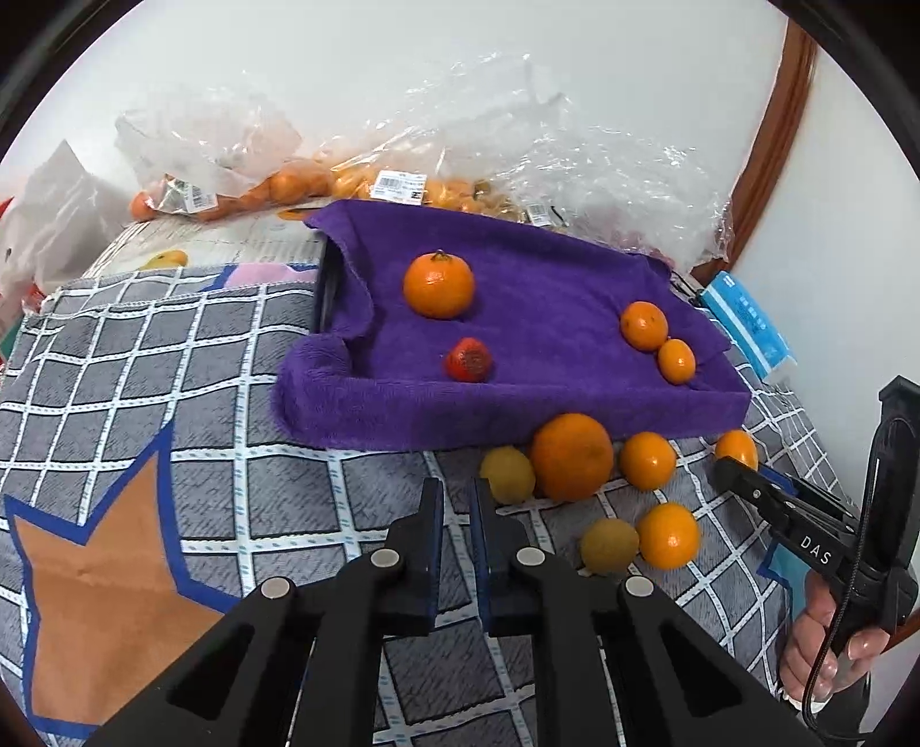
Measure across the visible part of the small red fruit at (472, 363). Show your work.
True span ≈ 2.3 cm
Endpoints: (450, 350), (489, 374)
Span in the image = √((489 − 450)² + (374 − 350)²) = 46 px
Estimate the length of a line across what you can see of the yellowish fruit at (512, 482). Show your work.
True span ≈ 2.6 cm
Endpoints: (492, 449), (524, 501)
Span in the image = √((524 − 492)² + (501 − 449)²) = 61 px
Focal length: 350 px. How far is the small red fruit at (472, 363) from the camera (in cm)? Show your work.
Distance = focal length × true span / span in the image = 350 × 2.3 / 46 = 17.5 cm
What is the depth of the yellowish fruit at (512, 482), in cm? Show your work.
Distance = focal length × true span / span in the image = 350 × 2.6 / 61 = 14.9 cm
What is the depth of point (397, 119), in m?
0.292
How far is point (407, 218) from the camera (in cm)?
26.1
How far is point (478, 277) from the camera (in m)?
0.267
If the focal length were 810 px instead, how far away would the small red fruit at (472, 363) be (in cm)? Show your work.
Distance = focal length × true span / span in the image = 810 × 2.3 / 46 = 40.5 cm
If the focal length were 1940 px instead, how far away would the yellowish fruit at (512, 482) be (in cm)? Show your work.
Distance = focal length × true span / span in the image = 1940 × 2.6 / 61 = 82.7 cm
